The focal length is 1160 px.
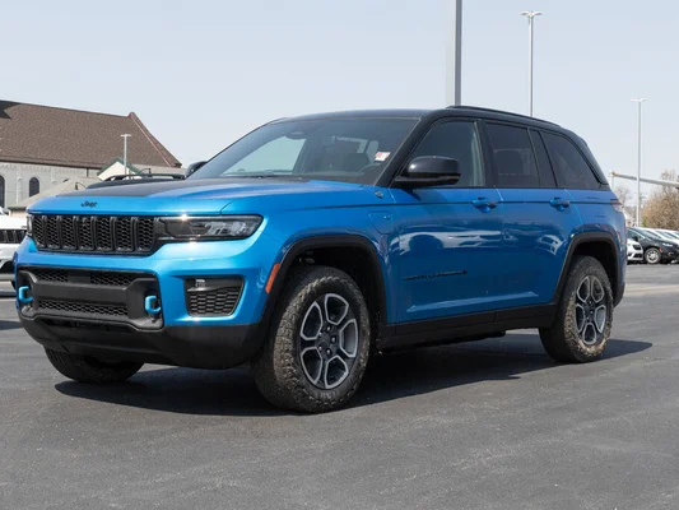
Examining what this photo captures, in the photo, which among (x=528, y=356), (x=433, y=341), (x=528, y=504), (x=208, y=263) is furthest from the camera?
(x=528, y=356)

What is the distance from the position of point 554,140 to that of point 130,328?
161 inches

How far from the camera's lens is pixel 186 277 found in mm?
5727

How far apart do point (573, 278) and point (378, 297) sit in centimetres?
237

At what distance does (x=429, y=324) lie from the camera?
6.96m

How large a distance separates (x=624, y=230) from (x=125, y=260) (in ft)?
15.6

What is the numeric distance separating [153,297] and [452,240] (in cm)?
207

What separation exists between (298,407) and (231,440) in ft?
2.50

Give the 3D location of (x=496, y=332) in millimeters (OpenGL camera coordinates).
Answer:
(1047, -515, -7738)

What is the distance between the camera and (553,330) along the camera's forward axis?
834cm

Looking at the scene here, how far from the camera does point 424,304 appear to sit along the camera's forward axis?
22.6ft

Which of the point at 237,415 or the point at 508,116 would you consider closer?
the point at 237,415

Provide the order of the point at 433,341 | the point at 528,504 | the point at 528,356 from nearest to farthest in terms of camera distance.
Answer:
1. the point at 528,504
2. the point at 433,341
3. the point at 528,356

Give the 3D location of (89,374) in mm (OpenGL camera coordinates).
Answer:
(-1518, -724, -7040)

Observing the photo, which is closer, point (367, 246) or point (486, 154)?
point (367, 246)

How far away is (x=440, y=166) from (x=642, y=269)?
2965 cm

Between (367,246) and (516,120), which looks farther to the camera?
(516,120)

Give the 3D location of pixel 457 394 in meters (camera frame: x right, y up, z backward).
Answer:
(0.71, -0.83, -6.90)

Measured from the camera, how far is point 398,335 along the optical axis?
6.74 m

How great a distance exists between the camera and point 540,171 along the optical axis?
8288 millimetres

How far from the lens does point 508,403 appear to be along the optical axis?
21.5 feet

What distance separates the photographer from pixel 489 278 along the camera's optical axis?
24.3 feet

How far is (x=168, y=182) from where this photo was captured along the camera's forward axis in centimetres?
647
